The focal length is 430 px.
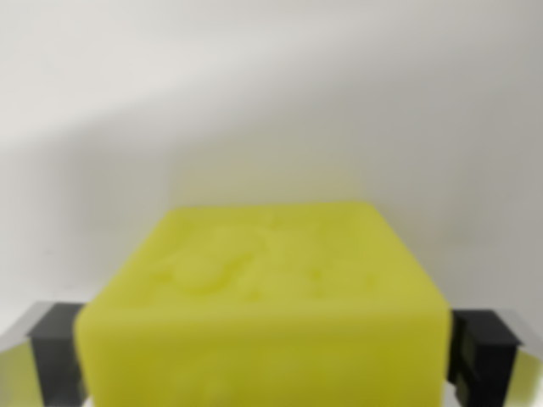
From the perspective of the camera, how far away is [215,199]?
0.111 metres

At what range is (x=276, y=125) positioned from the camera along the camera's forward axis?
0.348 ft

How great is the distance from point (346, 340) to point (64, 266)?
0.085 metres

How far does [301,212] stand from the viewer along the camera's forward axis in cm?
10.7

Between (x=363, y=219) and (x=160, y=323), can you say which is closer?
(x=160, y=323)

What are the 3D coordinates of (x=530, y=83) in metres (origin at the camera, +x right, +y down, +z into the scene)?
(0.060, -0.029, 0.103)

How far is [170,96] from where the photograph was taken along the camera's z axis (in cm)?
10.4

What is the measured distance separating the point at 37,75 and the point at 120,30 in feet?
0.075

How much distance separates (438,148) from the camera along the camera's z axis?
108 mm

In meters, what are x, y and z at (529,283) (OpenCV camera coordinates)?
(0.069, 0.022, 0.119)

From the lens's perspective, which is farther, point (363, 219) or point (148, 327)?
point (363, 219)

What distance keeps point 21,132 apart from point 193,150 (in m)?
0.042

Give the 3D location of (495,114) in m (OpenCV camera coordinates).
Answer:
(0.053, -0.022, 0.106)

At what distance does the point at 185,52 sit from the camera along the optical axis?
0.101 m

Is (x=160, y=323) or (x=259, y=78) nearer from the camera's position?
(x=160, y=323)

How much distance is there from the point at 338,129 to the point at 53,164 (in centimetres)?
7.2

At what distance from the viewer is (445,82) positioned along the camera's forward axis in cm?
10.3

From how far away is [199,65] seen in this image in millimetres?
102

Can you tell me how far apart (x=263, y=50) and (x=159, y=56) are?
0.025 m

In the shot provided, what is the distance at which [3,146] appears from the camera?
0.107 m
